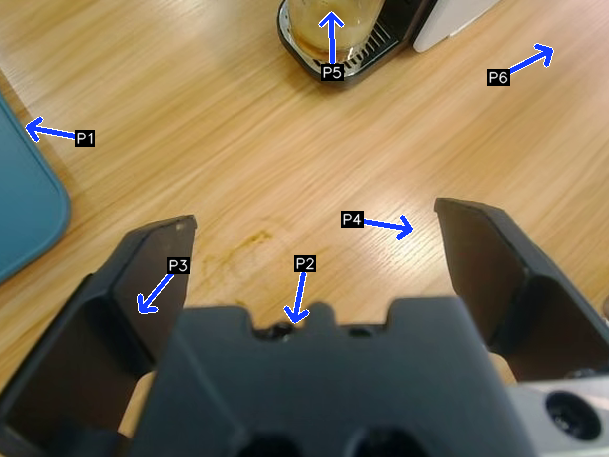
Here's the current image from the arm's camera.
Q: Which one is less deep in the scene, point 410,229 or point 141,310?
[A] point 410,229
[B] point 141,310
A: [B] point 141,310
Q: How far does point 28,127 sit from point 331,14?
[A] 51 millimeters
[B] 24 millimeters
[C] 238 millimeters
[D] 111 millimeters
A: [C] 238 millimeters
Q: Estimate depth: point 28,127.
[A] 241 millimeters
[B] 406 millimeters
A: [A] 241 millimeters
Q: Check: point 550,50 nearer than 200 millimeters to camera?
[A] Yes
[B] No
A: [B] No
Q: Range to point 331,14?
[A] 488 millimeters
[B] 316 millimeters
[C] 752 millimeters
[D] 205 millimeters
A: [D] 205 millimeters
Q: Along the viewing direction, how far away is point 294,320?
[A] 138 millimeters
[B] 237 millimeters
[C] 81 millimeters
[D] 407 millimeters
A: [B] 237 millimeters
